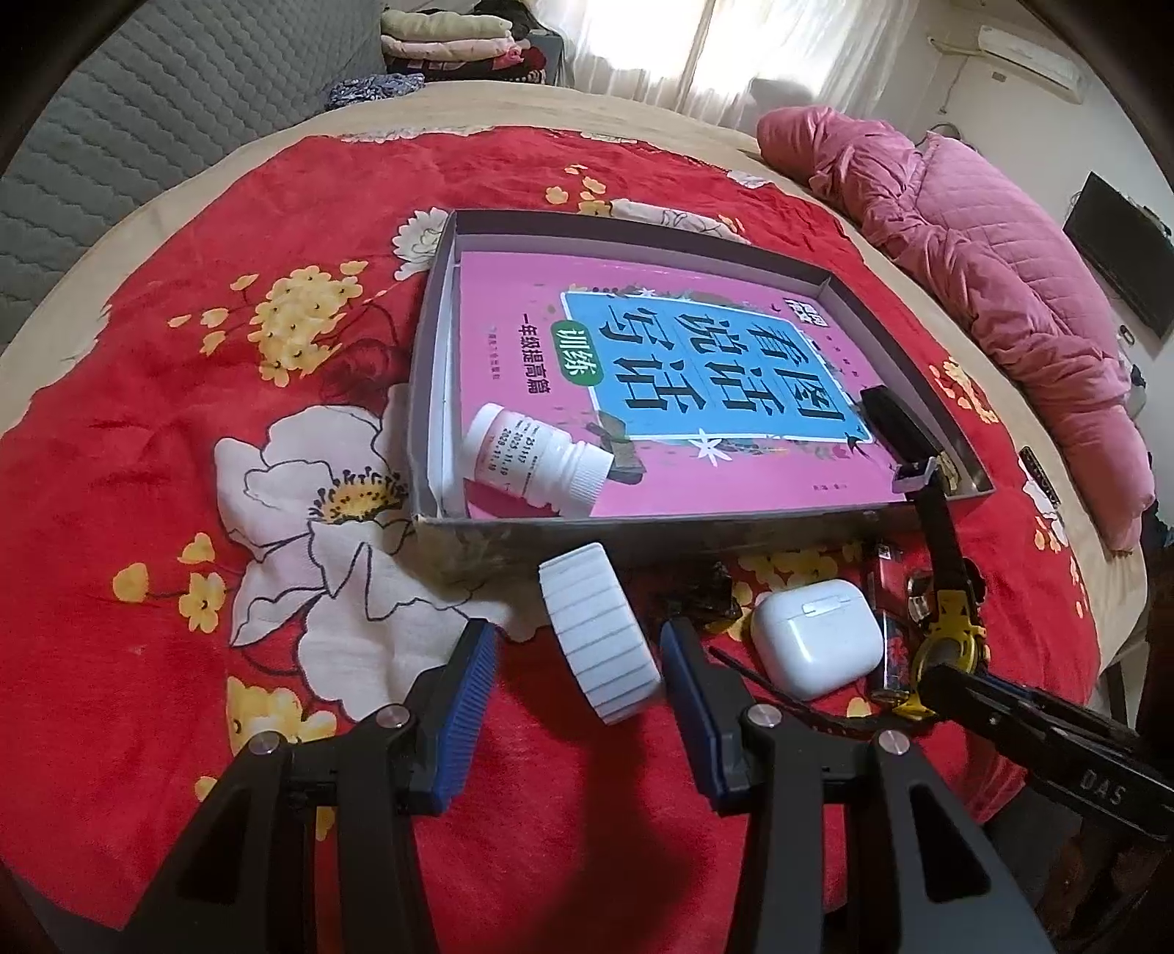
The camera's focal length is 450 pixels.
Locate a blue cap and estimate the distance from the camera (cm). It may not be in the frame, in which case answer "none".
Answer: none
